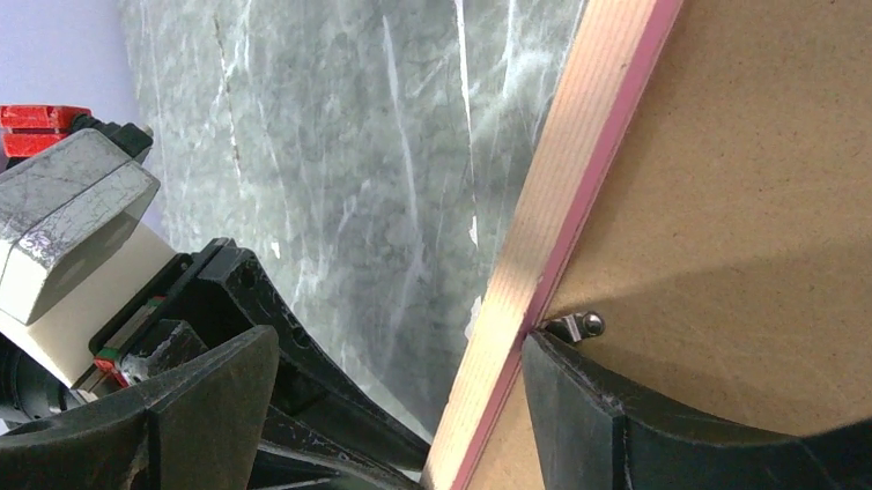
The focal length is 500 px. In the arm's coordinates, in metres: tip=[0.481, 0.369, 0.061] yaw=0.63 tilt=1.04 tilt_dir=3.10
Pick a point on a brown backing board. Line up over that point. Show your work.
Brown backing board: at (736, 266)
Where the gripper would land: (495, 309)
Offset right in the image ≈ 0.071 m
Offset up in the image ≈ 0.033 m
Image right, in the arm's axes = (cos(yaw), sin(yaw)) = (cos(0.63), sin(0.63)) = (0.808, 0.589)
Image up, in the arm's axes = (-sin(yaw), cos(yaw)) = (-0.589, 0.808)
Move = offset right * image right + offset up * image up = 0.071 * (0.808, 0.589) + 0.033 * (-0.589, 0.808) = (0.038, 0.068) m
New position = tip + move = (0.481, 0.369) + (0.038, 0.068) = (0.519, 0.437) m
Length of the move = sqrt(0.038^2 + 0.068^2) = 0.078 m
Lined up to begin with (within 0.02 m)? 0.078 >= 0.02, so no
